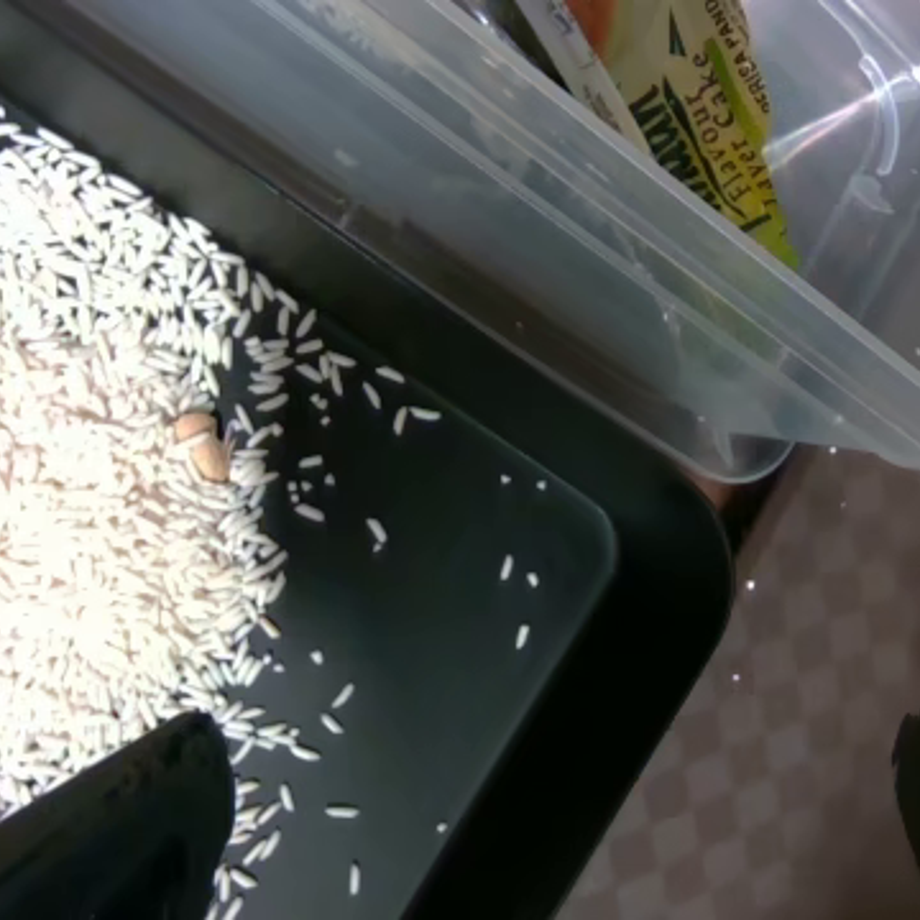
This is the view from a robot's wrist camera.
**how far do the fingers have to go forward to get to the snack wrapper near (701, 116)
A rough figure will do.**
approximately 13 cm

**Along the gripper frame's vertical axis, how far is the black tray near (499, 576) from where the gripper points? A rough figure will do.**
down 4 cm

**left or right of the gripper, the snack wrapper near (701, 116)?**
right

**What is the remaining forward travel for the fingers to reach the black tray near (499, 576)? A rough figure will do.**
approximately 10 cm

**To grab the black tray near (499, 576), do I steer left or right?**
left

